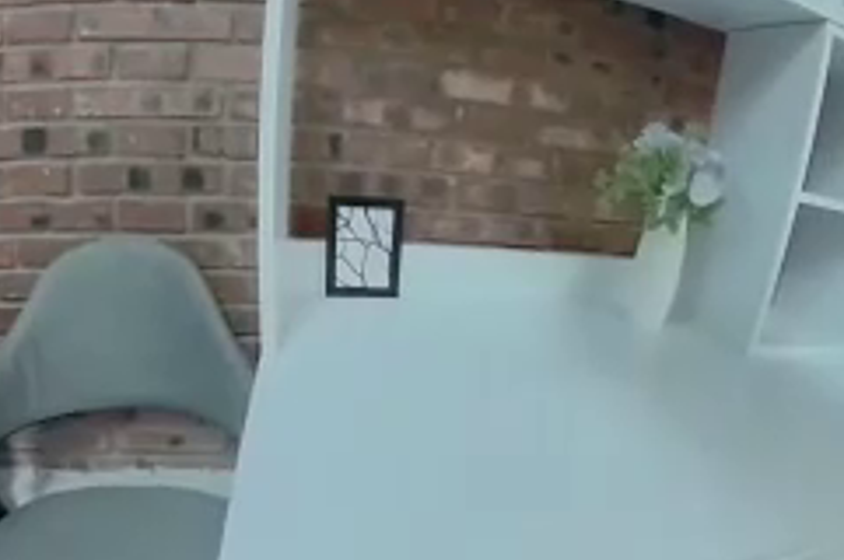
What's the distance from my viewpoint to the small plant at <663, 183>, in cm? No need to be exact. About 67 centimeters.
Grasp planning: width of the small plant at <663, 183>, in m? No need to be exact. About 0.14 meters.
